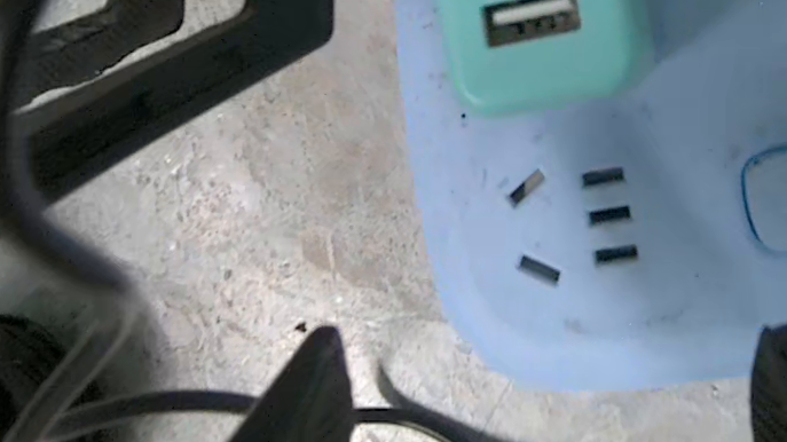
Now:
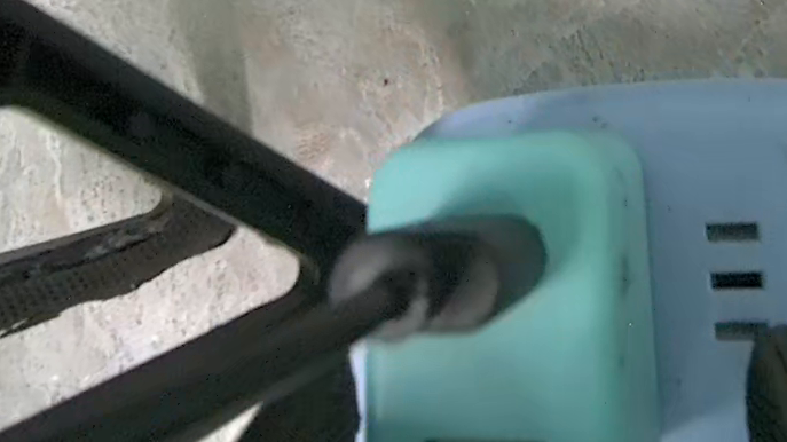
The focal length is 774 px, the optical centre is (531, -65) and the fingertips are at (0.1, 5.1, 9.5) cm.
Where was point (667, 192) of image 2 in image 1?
out of view
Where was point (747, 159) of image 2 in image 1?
out of view
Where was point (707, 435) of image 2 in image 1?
[690, 61]
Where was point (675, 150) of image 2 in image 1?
out of view
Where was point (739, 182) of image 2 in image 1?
out of view
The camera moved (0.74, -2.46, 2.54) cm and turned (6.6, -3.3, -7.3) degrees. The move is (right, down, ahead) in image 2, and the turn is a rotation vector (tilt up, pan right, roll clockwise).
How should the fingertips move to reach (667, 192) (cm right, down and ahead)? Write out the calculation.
Same point in image 1: out of view, so can't triangulate
Depth ≈ 11.5 cm
Right of the camera ≈ 2.0 cm
Down from the camera ≈ 3.6 cm
From the fingertips = (right, down, depth) − fingertips = (2.0, 3.6, 11.5) − (0.1, 5.1, 9.5) = (1.9, -1.5, 2.0) cm
Is that point where the fingertips would close? no
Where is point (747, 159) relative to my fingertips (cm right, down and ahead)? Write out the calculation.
Same point in image 1: out of view, so can't triangulate
Depth ≈ 11.5 cm
Right of the camera ≈ 3.2 cm
Down from the camera ≈ 3.1 cm
From the fingertips = (right, down, depth) − fingertips = (3.2, 3.1, 11.5) − (0.1, 5.1, 9.5) = (3.1, -2.0, 2.0) cm
Is that point where the fingertips would close? no
